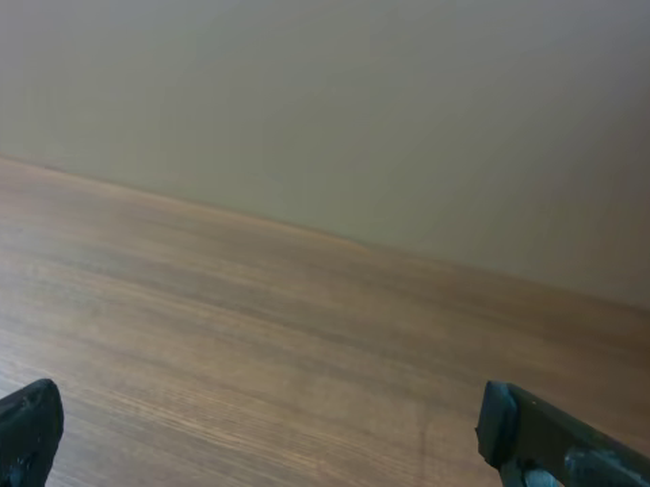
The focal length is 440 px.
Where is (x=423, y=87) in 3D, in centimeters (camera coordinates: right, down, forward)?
(12.0, -19.3, 55.6)

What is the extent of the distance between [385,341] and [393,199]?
0.765 ft

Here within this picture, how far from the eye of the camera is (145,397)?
1.093ft

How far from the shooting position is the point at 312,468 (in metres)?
0.313

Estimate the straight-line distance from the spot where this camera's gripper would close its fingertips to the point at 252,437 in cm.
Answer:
25.8

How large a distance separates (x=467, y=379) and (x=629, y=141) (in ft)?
1.162

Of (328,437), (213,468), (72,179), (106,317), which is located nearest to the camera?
(213,468)

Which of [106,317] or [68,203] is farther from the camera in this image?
[68,203]

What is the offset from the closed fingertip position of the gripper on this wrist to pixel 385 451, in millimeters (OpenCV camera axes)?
(55, 124, 246)

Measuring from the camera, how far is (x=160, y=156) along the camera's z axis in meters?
0.644

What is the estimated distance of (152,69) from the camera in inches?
23.19

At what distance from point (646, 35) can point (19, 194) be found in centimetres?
79.6

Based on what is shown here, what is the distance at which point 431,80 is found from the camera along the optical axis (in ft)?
1.811

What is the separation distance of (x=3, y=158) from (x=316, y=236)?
21.23 inches

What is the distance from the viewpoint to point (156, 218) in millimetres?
598

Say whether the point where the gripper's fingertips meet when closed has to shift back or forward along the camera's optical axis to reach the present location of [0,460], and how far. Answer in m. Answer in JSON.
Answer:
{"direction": "back", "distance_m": 0.026}

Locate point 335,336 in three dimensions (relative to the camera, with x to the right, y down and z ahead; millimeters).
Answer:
(9, 94, 450)

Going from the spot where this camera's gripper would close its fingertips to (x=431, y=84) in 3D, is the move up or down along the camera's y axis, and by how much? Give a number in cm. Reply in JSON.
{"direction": "up", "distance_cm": 23.0}

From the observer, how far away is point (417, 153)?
1.943ft

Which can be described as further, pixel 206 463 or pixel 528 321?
pixel 528 321

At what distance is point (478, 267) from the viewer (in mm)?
649

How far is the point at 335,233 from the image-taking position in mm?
658

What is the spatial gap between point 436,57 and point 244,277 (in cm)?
34.9

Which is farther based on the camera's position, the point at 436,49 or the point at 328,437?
the point at 436,49

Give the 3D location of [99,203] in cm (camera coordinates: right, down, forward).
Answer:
(-32.5, -5.8, 60.2)

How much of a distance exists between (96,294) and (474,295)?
0.448m

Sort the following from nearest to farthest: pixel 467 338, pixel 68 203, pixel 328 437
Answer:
pixel 328 437 → pixel 467 338 → pixel 68 203
